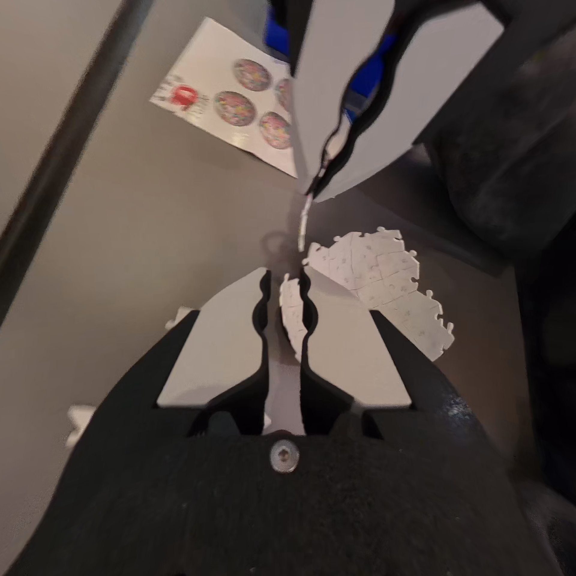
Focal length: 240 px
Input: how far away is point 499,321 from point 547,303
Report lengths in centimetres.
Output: The distance is about 7.8 cm.
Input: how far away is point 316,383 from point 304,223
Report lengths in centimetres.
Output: The distance is about 19.0 cm.
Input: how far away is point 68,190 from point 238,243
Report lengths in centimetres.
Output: The distance is about 14.1 cm.
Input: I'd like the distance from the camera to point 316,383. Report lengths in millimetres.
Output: Depth: 68 mm.
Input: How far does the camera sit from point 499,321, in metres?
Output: Roughly 0.351 m from the viewpoint.
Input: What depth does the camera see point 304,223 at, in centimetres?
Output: Somewhere near 23.6 cm.
